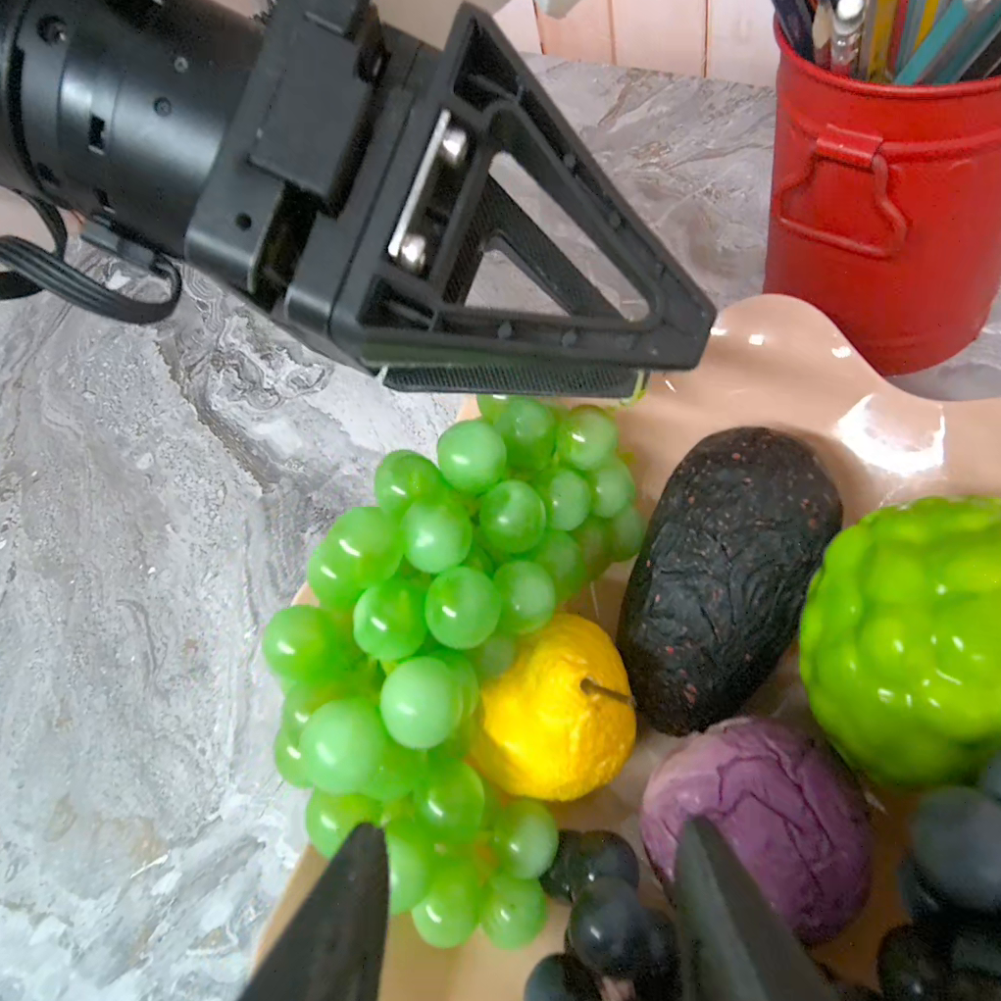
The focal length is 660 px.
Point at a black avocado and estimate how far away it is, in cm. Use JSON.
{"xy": [744, 522], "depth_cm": 18.4}
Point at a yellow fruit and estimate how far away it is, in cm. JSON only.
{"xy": [555, 733], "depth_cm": 17.5}
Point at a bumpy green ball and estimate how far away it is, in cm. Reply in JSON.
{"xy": [974, 644], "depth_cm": 13.4}
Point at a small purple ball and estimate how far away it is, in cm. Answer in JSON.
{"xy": [751, 775], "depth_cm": 15.7}
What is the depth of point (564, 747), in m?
0.176
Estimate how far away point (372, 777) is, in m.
0.157
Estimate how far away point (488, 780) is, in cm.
18.1
